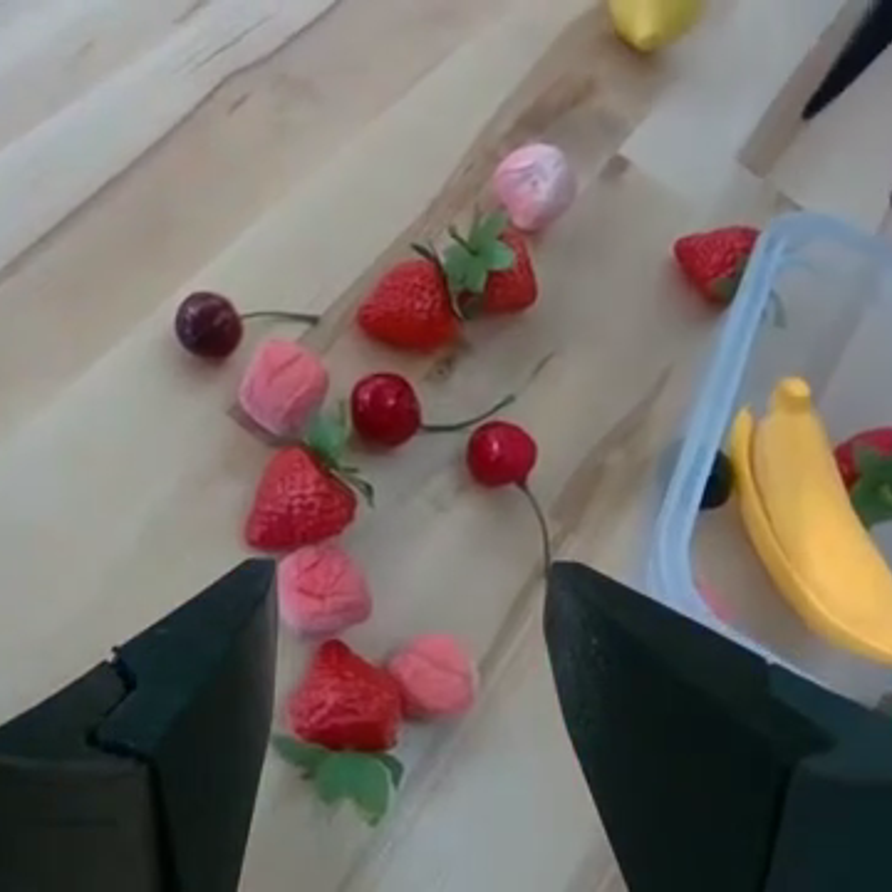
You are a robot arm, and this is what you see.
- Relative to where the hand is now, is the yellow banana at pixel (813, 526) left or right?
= right
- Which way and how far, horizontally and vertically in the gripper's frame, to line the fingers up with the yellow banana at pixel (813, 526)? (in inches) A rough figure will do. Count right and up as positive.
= 6, -2
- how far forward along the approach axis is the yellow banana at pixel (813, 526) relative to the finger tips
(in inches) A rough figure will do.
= 6
